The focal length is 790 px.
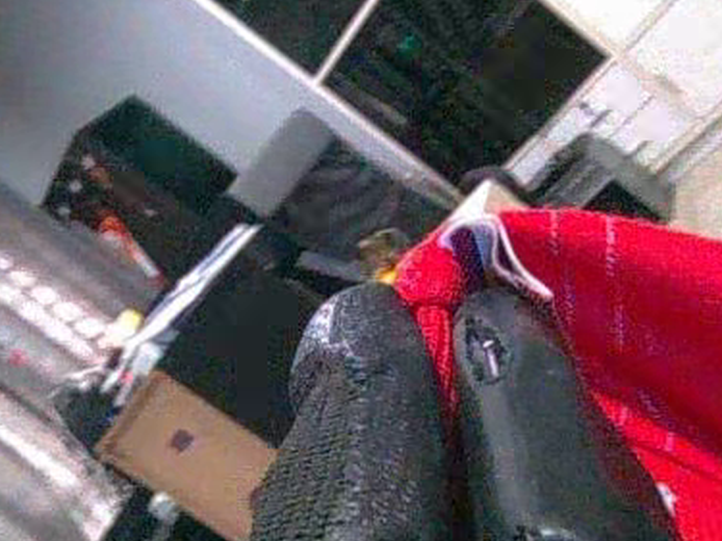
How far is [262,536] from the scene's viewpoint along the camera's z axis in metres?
0.06

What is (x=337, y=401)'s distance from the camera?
0.07m

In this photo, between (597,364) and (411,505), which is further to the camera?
(597,364)

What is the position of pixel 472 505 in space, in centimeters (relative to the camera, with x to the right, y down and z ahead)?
(0.9, 2.0, 6.5)

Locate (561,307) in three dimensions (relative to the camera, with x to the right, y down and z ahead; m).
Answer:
(0.026, 0.005, 0.101)

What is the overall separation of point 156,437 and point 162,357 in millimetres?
125

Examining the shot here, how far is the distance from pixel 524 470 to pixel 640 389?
0.05 m

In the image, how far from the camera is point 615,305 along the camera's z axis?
0.10 metres

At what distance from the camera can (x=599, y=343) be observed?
103mm

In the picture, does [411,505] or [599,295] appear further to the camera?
[599,295]

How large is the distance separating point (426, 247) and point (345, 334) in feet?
0.07

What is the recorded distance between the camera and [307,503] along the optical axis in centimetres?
6.2

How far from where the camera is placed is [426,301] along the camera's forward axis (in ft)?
0.29

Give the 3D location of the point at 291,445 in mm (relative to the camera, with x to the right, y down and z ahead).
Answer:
(-6, 16, 69)

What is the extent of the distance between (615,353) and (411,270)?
0.104 feet

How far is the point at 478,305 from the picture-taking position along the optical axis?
0.08m

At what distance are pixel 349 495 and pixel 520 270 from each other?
0.04 metres

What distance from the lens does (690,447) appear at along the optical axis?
0.10 m

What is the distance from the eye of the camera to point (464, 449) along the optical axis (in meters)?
0.07
